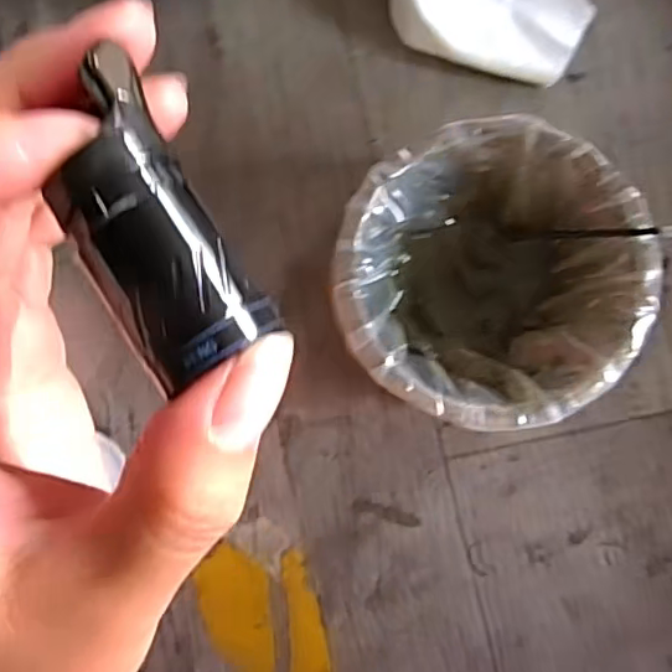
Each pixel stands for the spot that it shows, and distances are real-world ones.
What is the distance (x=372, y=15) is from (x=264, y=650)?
0.738ft

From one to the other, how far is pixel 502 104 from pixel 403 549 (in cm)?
15.9

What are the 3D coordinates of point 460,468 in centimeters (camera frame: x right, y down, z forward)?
(4.0, 4.4, 25.2)

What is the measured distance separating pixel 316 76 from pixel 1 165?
16.9 cm

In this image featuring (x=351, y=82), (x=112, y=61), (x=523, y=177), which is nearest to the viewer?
(x=112, y=61)

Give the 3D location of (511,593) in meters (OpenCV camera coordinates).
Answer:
(0.056, 0.084, 0.253)

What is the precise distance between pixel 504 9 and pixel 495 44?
14 millimetres

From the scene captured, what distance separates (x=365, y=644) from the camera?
0.250 m

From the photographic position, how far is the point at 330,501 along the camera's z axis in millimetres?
250

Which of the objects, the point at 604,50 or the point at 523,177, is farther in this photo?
the point at 604,50

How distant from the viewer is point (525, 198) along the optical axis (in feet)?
0.702

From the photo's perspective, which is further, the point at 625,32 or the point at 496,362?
the point at 625,32

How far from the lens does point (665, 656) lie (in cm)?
25.5

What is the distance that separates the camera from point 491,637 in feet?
0.828

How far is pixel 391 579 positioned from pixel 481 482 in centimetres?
4.5

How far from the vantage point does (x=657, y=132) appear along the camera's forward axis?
9.93 inches

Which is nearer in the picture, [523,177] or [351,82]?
[523,177]

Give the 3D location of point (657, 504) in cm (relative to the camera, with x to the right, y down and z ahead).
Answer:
(10.3, 5.4, 25.5)

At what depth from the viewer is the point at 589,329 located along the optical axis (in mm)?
211

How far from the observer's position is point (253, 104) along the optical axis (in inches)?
9.69

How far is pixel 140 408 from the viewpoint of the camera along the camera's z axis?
24.6 cm

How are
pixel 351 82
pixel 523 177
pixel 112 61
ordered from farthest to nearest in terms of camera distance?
pixel 351 82
pixel 523 177
pixel 112 61

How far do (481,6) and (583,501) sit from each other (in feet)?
0.562
